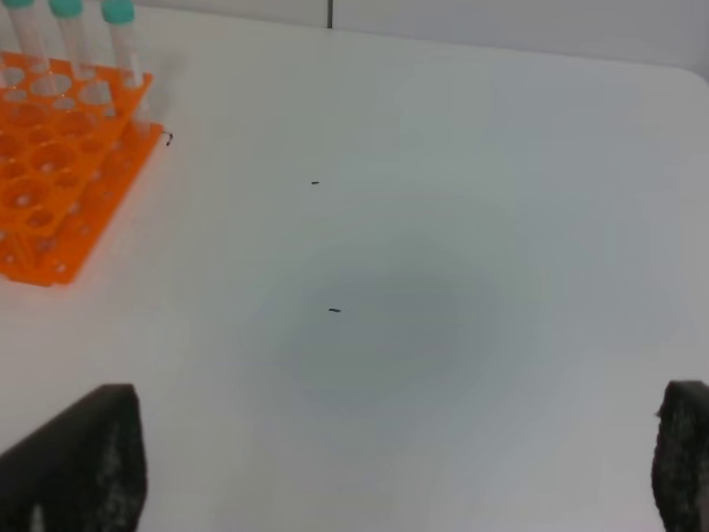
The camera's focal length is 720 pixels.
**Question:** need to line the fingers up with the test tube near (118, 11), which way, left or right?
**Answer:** left

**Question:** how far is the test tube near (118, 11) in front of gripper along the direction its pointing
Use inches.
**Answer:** 15.8

